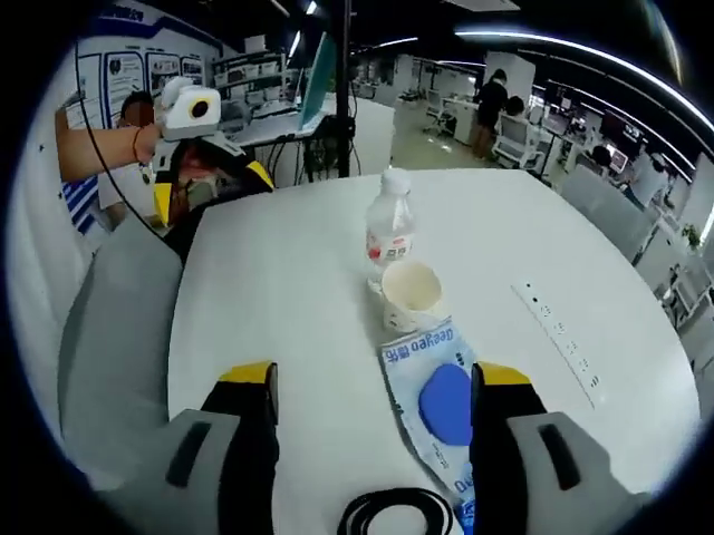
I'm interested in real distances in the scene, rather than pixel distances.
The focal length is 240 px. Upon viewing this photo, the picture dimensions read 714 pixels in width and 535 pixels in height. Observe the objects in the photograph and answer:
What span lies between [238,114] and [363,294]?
3.246m

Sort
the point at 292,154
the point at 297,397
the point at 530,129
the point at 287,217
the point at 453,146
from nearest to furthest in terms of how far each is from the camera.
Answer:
the point at 297,397 < the point at 287,217 < the point at 292,154 < the point at 530,129 < the point at 453,146

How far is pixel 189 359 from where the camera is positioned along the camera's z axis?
0.772 ft

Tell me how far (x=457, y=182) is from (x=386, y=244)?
1.616 feet

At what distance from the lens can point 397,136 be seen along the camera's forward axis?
3.461 metres

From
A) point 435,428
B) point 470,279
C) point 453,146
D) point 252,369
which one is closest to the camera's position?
point 252,369

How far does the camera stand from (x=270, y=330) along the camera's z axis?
28.8 cm

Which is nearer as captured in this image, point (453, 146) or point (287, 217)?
point (287, 217)

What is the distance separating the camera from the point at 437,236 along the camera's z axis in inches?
17.40

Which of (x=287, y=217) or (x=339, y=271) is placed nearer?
(x=339, y=271)

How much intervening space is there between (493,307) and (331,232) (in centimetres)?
31.4

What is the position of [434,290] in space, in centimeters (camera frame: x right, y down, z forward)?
(7.0, 3.3, 24.9)

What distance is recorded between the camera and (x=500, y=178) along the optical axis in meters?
0.702

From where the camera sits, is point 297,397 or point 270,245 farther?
point 270,245

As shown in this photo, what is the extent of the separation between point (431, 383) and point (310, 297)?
20.3 cm

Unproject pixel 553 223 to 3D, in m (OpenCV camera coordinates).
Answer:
(0.533, -0.106, 0.522)

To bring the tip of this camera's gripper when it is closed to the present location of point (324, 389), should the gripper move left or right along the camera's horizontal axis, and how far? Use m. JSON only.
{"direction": "left", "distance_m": 0.064}

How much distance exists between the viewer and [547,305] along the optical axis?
1.053 feet

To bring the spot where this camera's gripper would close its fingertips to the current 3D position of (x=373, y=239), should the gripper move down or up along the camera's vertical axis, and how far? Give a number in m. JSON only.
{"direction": "up", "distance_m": 0.080}

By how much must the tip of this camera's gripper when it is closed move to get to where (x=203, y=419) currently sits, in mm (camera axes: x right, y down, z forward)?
(-67, -2, -78)

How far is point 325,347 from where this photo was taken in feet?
0.910

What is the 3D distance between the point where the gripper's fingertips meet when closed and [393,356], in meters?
0.143

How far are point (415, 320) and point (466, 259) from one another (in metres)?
0.207

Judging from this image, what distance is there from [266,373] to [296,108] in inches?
53.73

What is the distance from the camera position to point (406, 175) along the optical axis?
23.6cm

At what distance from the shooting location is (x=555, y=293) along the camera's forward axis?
0.340 meters

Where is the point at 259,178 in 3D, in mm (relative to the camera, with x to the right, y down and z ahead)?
(-133, -98, 249)
